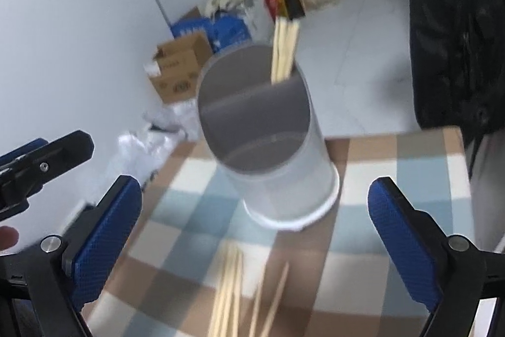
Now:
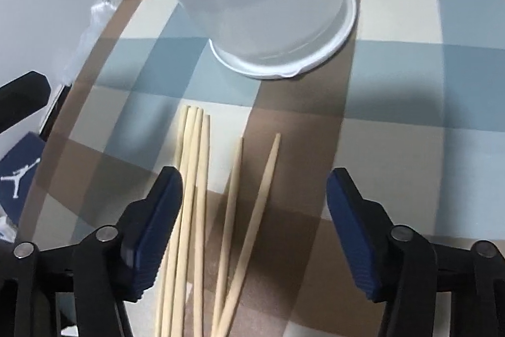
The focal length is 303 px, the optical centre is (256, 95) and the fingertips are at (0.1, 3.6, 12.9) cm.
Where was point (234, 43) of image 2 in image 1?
[264, 210]
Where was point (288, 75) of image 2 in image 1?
[295, 228]
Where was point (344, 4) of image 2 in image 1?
[333, 181]
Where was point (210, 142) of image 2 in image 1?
[244, 268]
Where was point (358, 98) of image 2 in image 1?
[338, 242]
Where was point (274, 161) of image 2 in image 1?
[285, 278]
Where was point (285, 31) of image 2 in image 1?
[294, 204]
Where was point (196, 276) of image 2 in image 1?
out of view
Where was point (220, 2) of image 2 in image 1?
[258, 191]
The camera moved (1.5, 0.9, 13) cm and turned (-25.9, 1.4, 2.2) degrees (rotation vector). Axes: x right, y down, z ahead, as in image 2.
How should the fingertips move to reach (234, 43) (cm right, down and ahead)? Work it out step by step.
Match in image 1: (264, 210)
Lens distortion: too large to triangulate
Depth: about 18.4 cm
Right of the camera = (x - centre x) * depth / focal length = (234 - 256) * 18.4 / 303 = -1.3 cm
Down from the camera = (y - centre y) * depth / focal length = (43 - 95) * 18.4 / 303 = -3.2 cm
Offset = (right, down, depth) - fingertips = (-1.3, -3.2, 18.4) - (0.1, 3.6, 12.9) = (-1.4, -6.8, 5.5) cm
Between the fingers? no
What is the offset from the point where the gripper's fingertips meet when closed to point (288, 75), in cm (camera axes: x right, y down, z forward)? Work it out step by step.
Match in image 1: (295, 228)
Lens distortion: too large to triangulate
Depth: about 19.3 cm
Right of the camera = (x - centre x) * depth / focal length = (288 - 256) * 19.3 / 303 = 2.0 cm
Down from the camera = (y - centre y) * depth / focal length = (75 - 95) * 19.3 / 303 = -1.3 cm
Offset = (right, down, depth) - fingertips = (2.0, -1.3, 19.3) - (0.1, 3.6, 12.9) = (1.9, -4.9, 6.4) cm
Between the fingers? no
